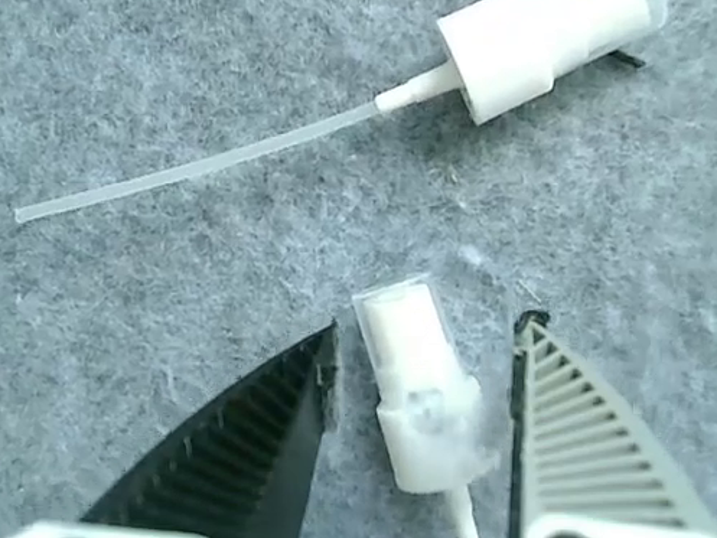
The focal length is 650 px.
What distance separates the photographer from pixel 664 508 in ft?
0.27

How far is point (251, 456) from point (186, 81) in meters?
0.09

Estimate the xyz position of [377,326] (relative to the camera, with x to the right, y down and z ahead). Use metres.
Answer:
(0.004, 0.012, 0.136)

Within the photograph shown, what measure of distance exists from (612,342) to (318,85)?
3.41 inches

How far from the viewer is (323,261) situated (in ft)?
0.49

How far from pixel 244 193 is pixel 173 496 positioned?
0.08 m

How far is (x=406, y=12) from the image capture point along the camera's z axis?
0.475 feet

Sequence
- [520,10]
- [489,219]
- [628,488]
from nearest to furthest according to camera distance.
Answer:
1. [628,488]
2. [520,10]
3. [489,219]

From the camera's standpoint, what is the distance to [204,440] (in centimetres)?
10.0

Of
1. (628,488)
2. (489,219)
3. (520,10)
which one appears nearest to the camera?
(628,488)

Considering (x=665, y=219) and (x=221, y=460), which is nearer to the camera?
(x=221, y=460)

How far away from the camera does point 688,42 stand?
138 millimetres

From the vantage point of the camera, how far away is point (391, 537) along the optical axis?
0.15 meters

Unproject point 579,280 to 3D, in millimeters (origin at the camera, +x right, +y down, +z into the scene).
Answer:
(48, 2, 143)

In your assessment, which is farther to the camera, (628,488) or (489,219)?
(489,219)

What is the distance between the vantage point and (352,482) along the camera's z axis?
0.15 meters

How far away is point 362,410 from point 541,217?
59mm

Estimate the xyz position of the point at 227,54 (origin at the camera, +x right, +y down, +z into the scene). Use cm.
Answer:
(-3.0, -5.0, 15.0)

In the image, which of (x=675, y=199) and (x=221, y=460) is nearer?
(x=221, y=460)

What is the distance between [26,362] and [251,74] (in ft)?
0.29

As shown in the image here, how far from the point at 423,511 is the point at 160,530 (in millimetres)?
81

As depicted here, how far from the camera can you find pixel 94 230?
156 millimetres

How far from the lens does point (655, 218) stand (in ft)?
0.46
